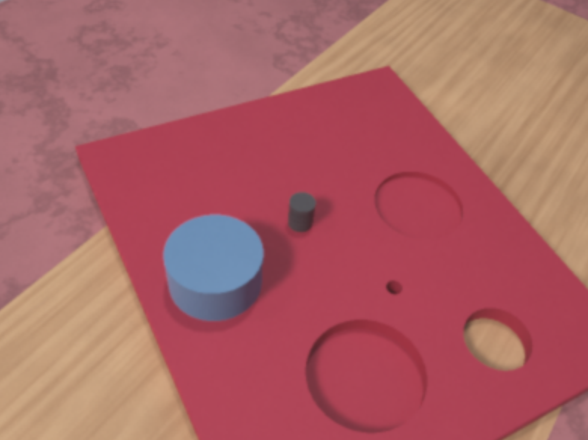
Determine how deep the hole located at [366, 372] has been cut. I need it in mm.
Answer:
around 8 millimetres
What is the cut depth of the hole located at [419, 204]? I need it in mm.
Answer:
around 4 millimetres
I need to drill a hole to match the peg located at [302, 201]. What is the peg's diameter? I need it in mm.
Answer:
around 12 millimetres
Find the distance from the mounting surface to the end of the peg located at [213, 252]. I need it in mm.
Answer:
around 21 millimetres
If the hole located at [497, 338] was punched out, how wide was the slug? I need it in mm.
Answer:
around 31 millimetres
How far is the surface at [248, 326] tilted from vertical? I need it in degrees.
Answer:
around 90 deg
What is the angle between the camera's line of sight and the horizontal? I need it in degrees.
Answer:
around 50 deg
